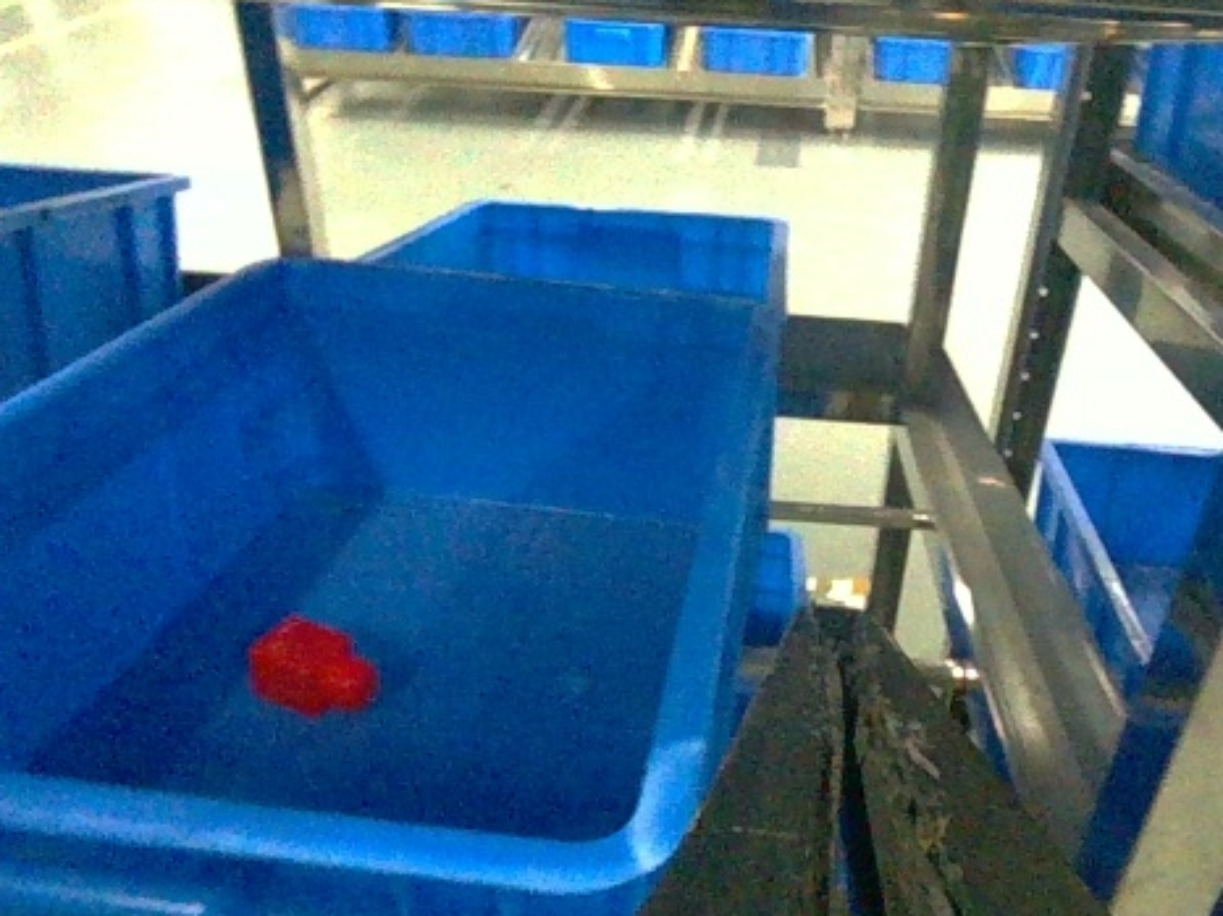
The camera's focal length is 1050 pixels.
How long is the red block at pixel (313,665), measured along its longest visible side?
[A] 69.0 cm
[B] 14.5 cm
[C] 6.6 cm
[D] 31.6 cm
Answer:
[C] 6.6 cm
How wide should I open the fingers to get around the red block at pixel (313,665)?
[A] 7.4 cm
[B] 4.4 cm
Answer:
[B] 4.4 cm
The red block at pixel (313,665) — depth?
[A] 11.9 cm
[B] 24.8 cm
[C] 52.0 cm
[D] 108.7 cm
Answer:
[C] 52.0 cm
